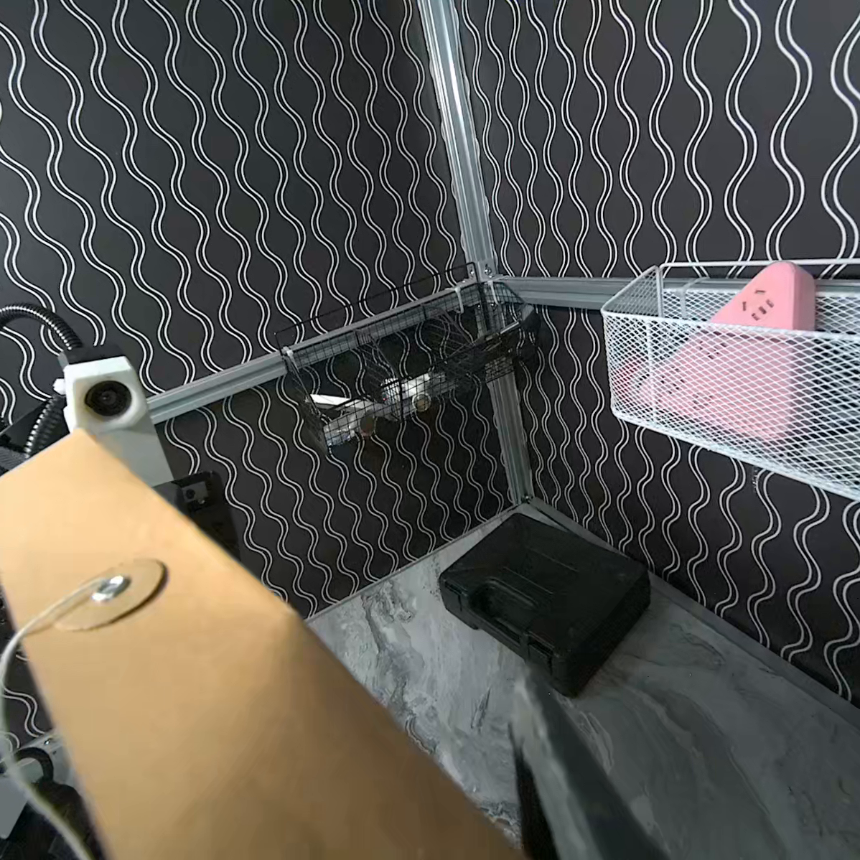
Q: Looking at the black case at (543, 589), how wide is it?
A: 227 mm
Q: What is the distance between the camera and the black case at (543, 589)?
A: 646 mm
